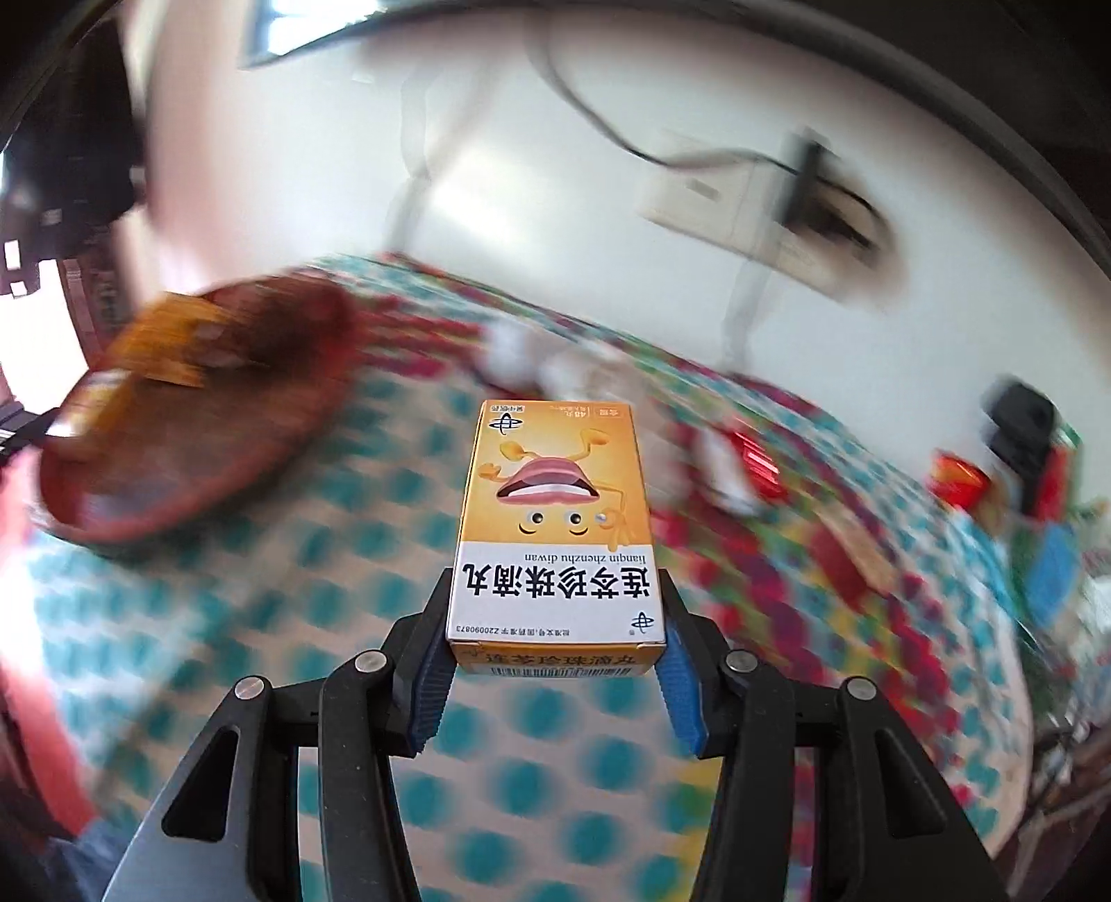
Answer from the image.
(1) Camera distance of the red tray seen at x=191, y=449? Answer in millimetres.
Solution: around 216 millimetres
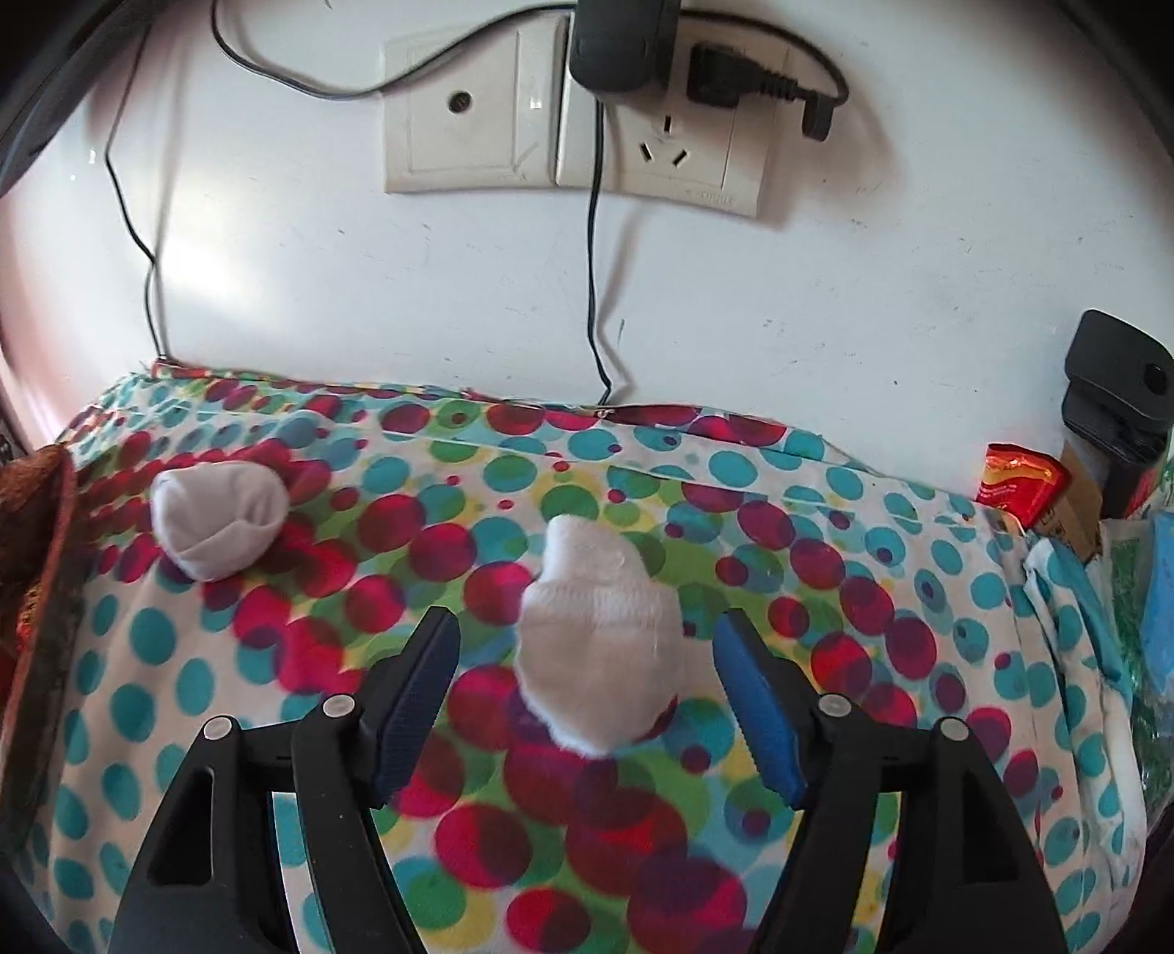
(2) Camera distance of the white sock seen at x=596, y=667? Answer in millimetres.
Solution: around 112 millimetres
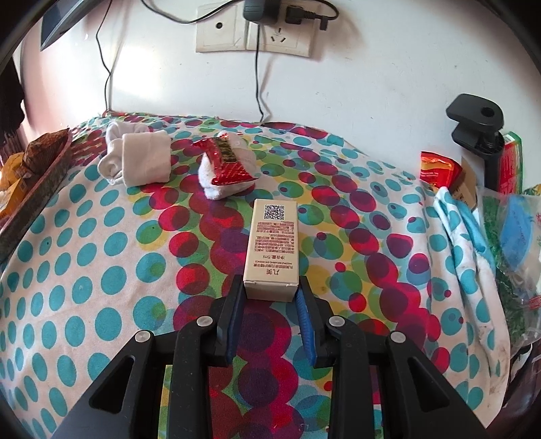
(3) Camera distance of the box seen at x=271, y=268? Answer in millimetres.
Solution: around 108 millimetres
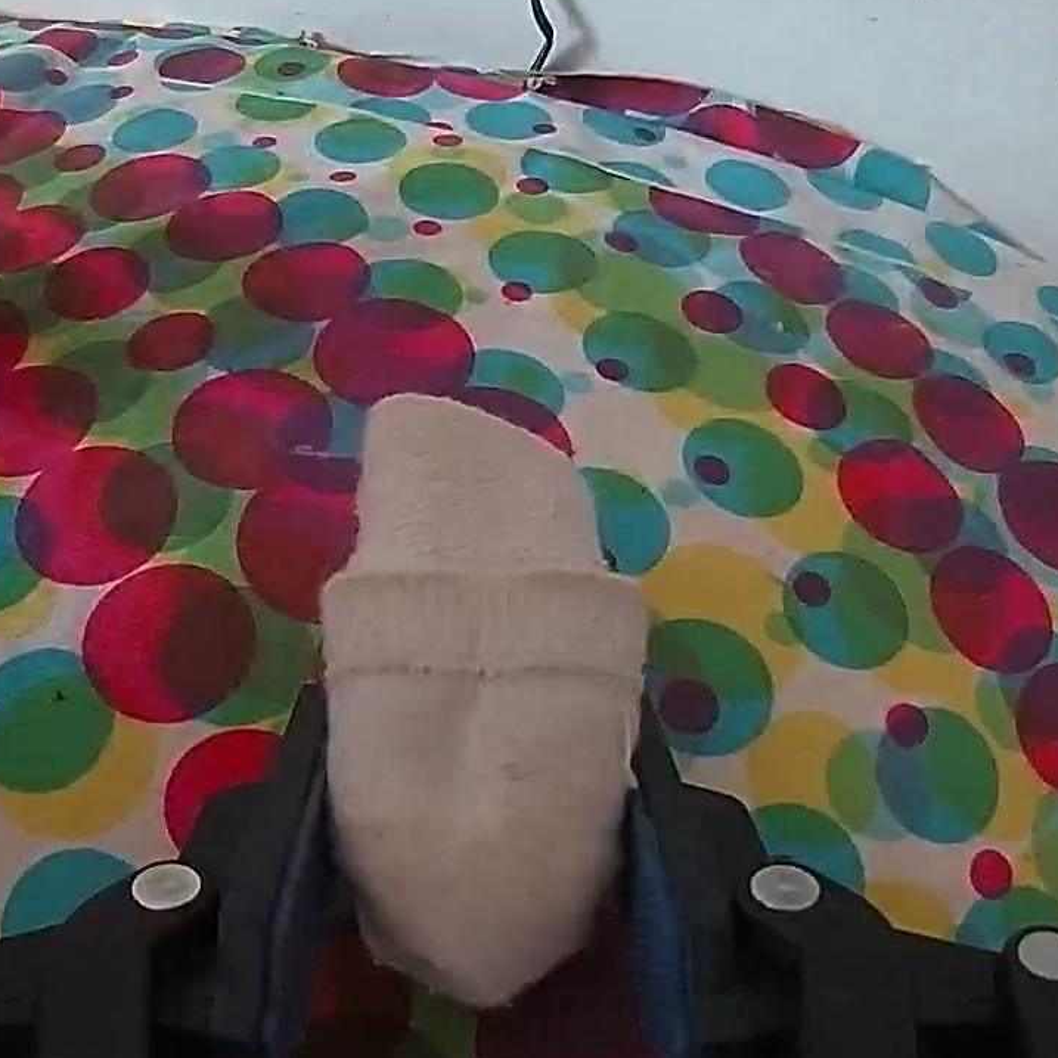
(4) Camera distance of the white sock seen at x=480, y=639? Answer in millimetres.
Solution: around 100 millimetres
